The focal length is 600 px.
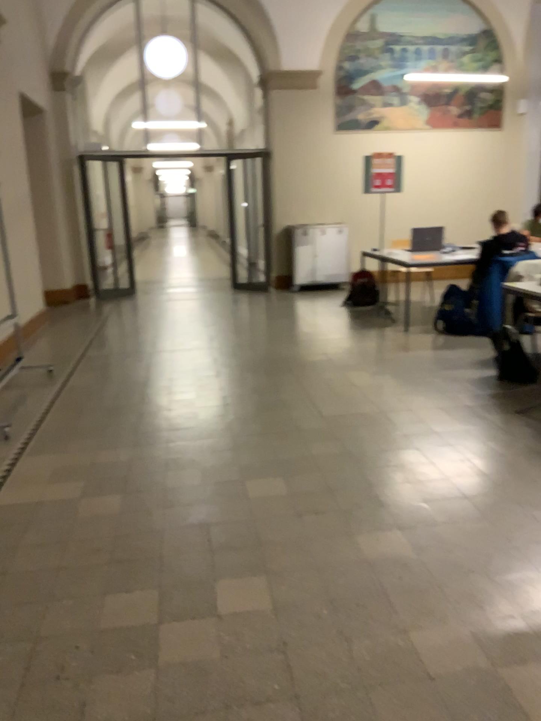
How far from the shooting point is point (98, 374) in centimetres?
487

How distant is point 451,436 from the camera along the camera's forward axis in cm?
351

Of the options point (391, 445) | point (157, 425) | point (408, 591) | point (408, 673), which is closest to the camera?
point (408, 673)

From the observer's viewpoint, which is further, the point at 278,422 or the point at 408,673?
the point at 278,422

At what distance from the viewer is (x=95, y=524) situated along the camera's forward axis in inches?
105

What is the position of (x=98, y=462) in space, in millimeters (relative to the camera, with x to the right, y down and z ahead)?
(-930, 596, 3289)

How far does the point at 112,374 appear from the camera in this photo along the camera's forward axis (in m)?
4.85

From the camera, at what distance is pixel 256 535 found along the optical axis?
2.53 metres

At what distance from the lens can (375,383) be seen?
450 centimetres

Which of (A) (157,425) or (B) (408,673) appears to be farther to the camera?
(A) (157,425)

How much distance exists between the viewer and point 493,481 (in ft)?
9.66

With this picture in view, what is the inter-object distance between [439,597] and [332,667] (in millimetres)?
514

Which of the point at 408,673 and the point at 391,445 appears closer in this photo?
the point at 408,673

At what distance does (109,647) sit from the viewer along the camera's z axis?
75.3 inches

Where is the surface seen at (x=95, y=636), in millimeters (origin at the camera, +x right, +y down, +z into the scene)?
(-564, 924, 1964)

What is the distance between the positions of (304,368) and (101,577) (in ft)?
9.45

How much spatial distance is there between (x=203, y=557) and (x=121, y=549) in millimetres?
349

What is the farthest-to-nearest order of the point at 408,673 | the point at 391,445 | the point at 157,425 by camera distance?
the point at 157,425 > the point at 391,445 > the point at 408,673

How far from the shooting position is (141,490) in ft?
9.68

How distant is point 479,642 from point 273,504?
1.11 m

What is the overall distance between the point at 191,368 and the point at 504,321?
2505 millimetres

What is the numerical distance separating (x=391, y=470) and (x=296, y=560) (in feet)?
3.07

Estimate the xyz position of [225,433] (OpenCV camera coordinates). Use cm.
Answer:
(-26, 49, 363)
